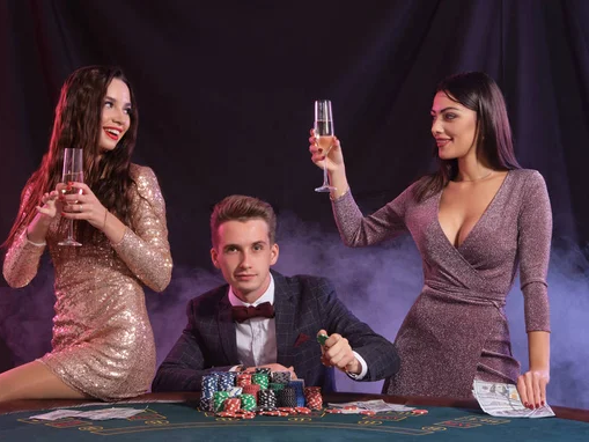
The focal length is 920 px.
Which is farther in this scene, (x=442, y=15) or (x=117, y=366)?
(x=442, y=15)

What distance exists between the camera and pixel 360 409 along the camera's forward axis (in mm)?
2744

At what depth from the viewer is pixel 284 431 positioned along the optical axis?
241 cm

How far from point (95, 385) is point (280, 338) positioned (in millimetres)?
727

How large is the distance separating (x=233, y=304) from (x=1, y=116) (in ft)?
7.28

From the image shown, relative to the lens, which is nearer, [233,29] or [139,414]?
[139,414]

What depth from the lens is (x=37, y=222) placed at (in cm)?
321

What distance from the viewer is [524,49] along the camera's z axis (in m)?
4.81

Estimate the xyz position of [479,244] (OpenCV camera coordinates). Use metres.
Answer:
(0.69, 0.09, 3.43)

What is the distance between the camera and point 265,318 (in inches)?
140

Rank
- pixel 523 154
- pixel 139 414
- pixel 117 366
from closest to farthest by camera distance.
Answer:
1. pixel 139 414
2. pixel 117 366
3. pixel 523 154

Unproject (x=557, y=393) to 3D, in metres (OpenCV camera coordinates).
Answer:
(1.41, 0.93, 4.96)

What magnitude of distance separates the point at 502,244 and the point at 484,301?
22 centimetres

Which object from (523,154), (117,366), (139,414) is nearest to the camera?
(139,414)

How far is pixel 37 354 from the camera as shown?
5.21 meters

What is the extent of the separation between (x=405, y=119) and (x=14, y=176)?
216 centimetres

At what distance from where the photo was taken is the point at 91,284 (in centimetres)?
330

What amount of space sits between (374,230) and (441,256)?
0.45 metres

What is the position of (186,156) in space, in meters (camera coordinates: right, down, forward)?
(-0.60, -0.36, 5.19)

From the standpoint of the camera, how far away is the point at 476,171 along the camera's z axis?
11.9 ft

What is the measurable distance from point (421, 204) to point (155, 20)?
7.17ft

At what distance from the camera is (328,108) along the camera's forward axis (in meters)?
3.42

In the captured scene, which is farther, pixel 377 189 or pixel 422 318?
pixel 377 189
